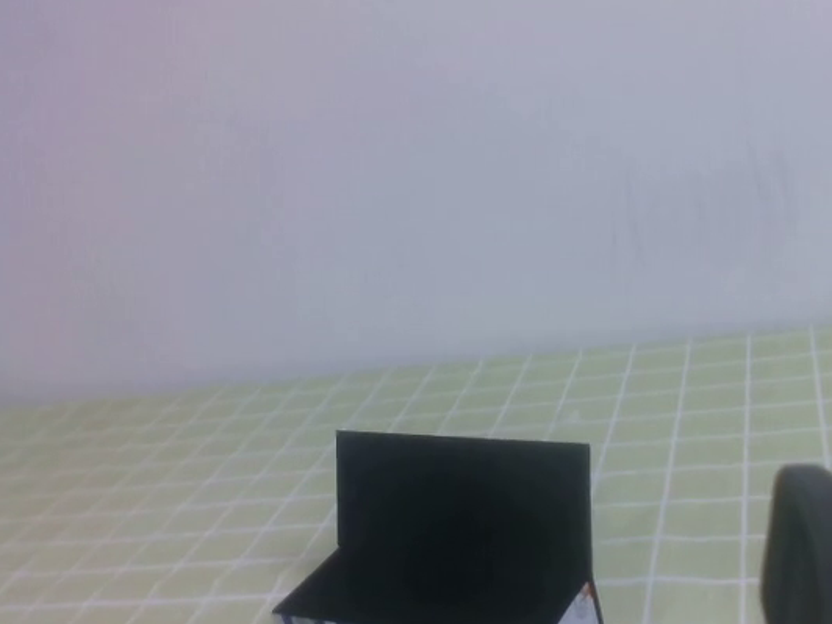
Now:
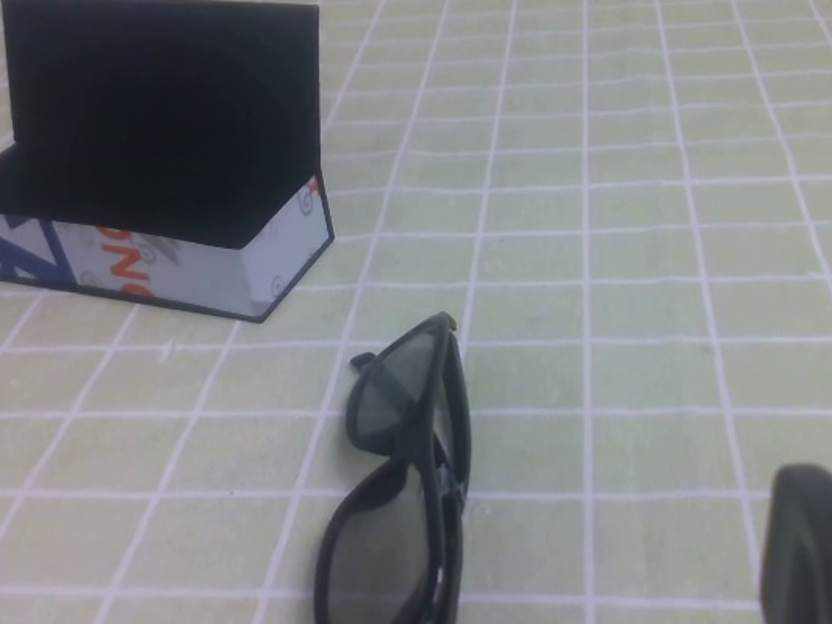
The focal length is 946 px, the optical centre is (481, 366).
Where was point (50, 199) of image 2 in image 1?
[369, 601]
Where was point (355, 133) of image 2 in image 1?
[614, 516]
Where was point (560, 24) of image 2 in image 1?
[794, 394]
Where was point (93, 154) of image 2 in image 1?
[404, 564]
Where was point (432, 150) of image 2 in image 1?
[686, 535]
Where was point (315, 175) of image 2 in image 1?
[588, 582]
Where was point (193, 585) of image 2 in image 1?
out of view
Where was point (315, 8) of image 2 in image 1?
[588, 450]
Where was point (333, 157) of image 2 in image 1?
[596, 541]
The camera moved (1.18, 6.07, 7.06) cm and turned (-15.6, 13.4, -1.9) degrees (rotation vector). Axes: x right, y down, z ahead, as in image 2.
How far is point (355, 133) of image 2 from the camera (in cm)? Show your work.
Match in image 1: (614, 516)
Lens distortion: small
Corrected for the turn = (614, 516) rotated by (15.6, -13.4, 1.9) degrees = (389, 256)
Disparity in y = 256 - 133 = 123 px
Pixels from centre = 256 - 366 = -110 px
Depth = (focal length * move down - pixels from centre * move ahead) / disparity = (946 * 6.07 - (-110) * 7.06) / 123 = (5742.22 - (-776.6)) / 123 = 6518.82 / 123 = 53.0 cm
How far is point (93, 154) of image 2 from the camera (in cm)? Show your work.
Match in image 1: (404, 564)
Lens distortion: small
Corrected for the turn = (404, 564) rotated by (15.6, -13.4, 1.9) degrees = (173, 299)
Disparity in y = 299 - 154 = 145 px
Pixels from centre = 299 - 366 = -67 px
Depth = (focal length * move down - pixels from centre * move ahead) / disparity = (946 * 6.07 - (-67) * 7.06) / 145 = (5742.22 - (-473.02)) / 145 = 6215.24 / 145 = 42.9 cm
